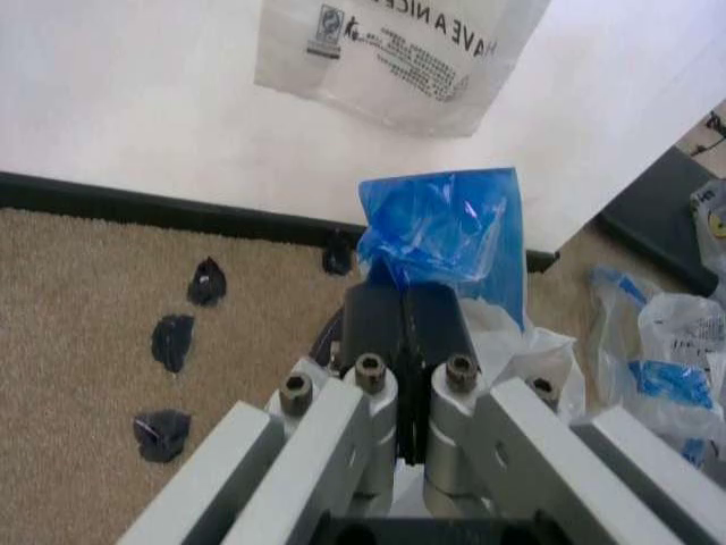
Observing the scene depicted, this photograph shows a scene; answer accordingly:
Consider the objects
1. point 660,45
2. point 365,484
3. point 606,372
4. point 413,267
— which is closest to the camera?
point 365,484

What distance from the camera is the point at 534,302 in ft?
2.567

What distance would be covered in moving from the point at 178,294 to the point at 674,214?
1246 mm

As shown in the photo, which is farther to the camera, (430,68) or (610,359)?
(610,359)

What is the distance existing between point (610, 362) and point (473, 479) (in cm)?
82.0

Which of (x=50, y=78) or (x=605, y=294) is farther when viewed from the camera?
(x=605, y=294)

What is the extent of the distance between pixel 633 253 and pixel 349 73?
939mm

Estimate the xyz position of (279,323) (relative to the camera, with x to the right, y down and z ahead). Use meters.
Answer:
(-0.121, 0.054, 0.553)

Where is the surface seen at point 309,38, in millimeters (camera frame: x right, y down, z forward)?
(-52, -181, 374)

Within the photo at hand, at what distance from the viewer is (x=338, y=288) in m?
0.613

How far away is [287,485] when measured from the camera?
62mm

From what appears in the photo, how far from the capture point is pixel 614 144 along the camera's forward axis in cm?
56.4

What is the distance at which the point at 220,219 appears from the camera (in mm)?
541

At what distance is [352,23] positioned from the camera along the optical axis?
0.368m

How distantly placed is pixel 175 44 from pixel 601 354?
83.9 centimetres

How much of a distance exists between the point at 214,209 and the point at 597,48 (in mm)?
517

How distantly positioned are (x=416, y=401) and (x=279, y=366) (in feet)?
1.498

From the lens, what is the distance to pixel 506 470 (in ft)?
0.245

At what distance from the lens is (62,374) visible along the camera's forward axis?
43.2 cm

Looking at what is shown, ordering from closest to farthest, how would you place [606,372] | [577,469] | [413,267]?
[577,469]
[413,267]
[606,372]

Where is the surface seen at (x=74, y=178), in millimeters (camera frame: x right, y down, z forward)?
(-358, -90, 458)

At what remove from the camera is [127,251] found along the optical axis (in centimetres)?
50.6

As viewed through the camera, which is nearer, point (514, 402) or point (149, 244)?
point (514, 402)
